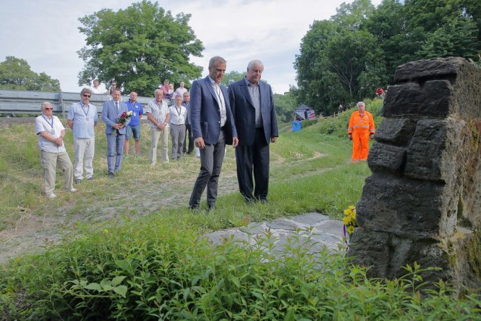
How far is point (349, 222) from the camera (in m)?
3.709
